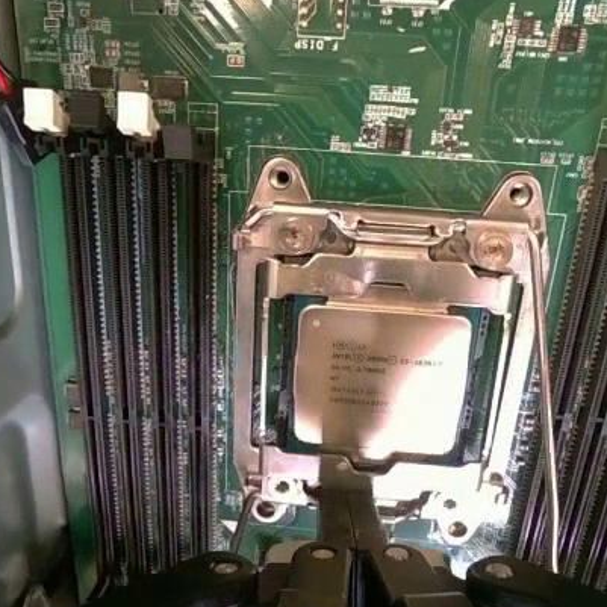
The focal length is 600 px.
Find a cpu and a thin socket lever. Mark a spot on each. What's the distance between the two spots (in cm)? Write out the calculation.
Cpu: at (386, 380), depth ≈ 15.0 cm
Thin socket lever: at (550, 451), depth ≈ 15.8 cm
Difference across the image ≈ 4.9 cm
Depth difference = 15.8 - 15.0 = 0.8 cm
Straight-line distance = √(difference across the image² + depth difference²) = √(4.9² + 0.8²) = 5.0 cm
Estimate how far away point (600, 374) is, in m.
0.149
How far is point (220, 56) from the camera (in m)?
0.134
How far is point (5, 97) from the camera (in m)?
0.127
